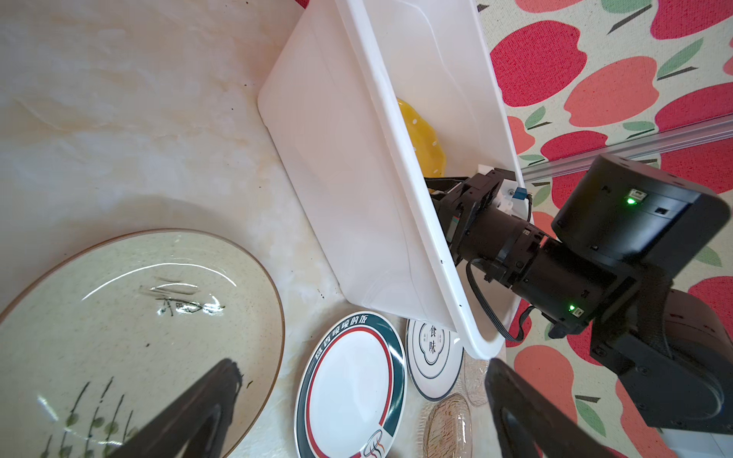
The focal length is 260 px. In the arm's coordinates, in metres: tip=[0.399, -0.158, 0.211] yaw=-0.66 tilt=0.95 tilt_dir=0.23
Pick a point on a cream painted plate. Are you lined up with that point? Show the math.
Cream painted plate: at (159, 302)
Spot straight below the gripper: (218, 321)
Error right in the picture ≈ -0.046 m
Error up in the picture ≈ 0.016 m
Picture right, in the arm's axes = (cos(yaw), sin(yaw)) = (cos(-0.66), sin(-0.66)) = (0.790, -0.613)
Picture up, in the arm's axes = (-sin(yaw), cos(yaw)) = (0.613, 0.790)
Move = error right · picture right + error up · picture up = -0.046 · (0.790, -0.613) + 0.016 · (0.613, 0.790) = (-0.027, 0.041) m
Goal = tip + move = (0.399, -0.158) + (-0.027, 0.041) = (0.372, -0.117) m
Distance to move = √((-0.027)² + 0.041²) = 0.049 m
Lined up (within 0.02 m)? 0.049 ≥ 0.02, so no
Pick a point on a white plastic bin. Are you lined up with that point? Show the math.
White plastic bin: at (365, 51)
Spot straight below the gripper: (218, 321)
Error right in the picture ≈ 0.012 m
Error up in the picture ≈ 0.143 m
Picture right, in the arm's axes = (cos(yaw), sin(yaw)) = (cos(-0.66), sin(-0.66)) = (0.790, -0.613)
Picture up, in the arm's axes = (-sin(yaw), cos(yaw)) = (0.613, 0.790)
Move = error right · picture right + error up · picture up = 0.012 · (0.790, -0.613) + 0.143 · (0.613, 0.790) = (0.097, 0.106) m
Goal = tip + move = (0.399, -0.158) + (0.097, 0.106) = (0.496, -0.052) m
Distance to move = √(0.097² + 0.106²) = 0.144 m
Lined up (within 0.02 m)? 0.144 ≥ 0.02, so no
